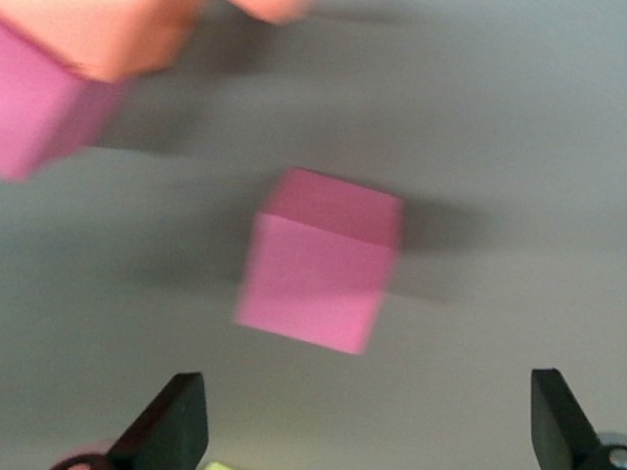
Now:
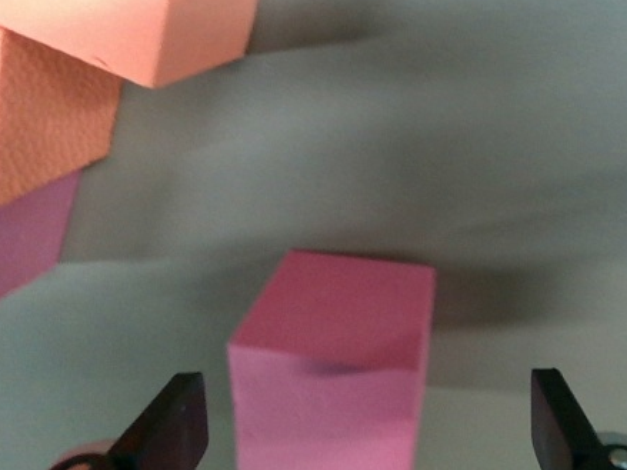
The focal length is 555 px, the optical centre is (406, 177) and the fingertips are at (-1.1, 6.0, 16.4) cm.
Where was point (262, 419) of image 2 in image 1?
[267, 272]
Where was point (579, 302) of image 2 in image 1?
[510, 237]
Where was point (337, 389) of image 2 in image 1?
[330, 256]
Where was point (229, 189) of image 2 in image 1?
[254, 113]
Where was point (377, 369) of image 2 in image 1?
[364, 243]
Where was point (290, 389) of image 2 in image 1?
[297, 250]
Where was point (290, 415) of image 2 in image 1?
[290, 271]
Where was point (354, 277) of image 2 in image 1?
[344, 193]
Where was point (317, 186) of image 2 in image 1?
[326, 123]
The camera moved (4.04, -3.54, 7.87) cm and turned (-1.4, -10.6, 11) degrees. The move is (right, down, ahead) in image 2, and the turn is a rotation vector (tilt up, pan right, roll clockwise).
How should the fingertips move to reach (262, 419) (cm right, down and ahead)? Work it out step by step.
In image 1: (267, 272)
Lens distortion: small
Corrected for the turn = (267, 272) rotated by (1.4, 10.6, -11) degrees = (391, 270)
Parallax in y = 270 − 419 = -149 px
Pixels from centre = 270 − 177 = 93 px
Depth = (focal length × move down − pixels from centre × move ahead) ÷ parallax = (555 × (-3.54) − 93 × 7.87) ÷ (-149) = (-1964.7 − 731.91) ÷ (-149) = -2696.61 ÷ (-149) = 18.1 cm
Right of the camera = (x − centre x) × depth ÷ focal length = (262 − 406) × 18.1 ÷ 555 = -4.7 cm
Down from the camera = (y − centre y) × depth ÷ focal length = (419 − 177) × 18.1 ÷ 555 = 7.9 cm
Offset = (right, down, depth) − fingertips = (-4.7, 7.9, 18.1) − (-1.1, 6.0, 16.4) = (-3.6, 1.9, 1.7) cm
If I closed now, would that point be between the fingertips? no
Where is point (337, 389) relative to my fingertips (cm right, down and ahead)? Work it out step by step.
In image 1: (330, 256)
Lens distortion: small
Corrected for the turn = (330, 256) rotated by (1.4, 10.6, -11) degrees = (448, 245)
Parallax in y = 245 − 389 = -144 px
Pixels from centre = 245 − 177 = 68 px
Depth = (focal length × move down − pixels from centre × move ahead) ÷ parallax = (555 × (-3.54) − 68 × 7.87) ÷ (-144) = (-1964.7 − 535.16) ÷ (-144) = -2499.86 ÷ (-144) = 17.4 cm
Right of the camera = (x − centre x) × depth ÷ focal length = (337 − 406) × 17.4 ÷ 555 = -2.2 cm
Down from the camera = (y − centre y) × depth ÷ focal length = (389 − 177) × 17.4 ÷ 555 = 6.6 cm
Offset = (right, down, depth) − fingertips = (-2.2, 6.6, 17.4) − (-1.1, 6.0, 16.4) = (-1.1, 0.6, 1.0) cm
If I closed now, would that point be between the fingertips? maybe
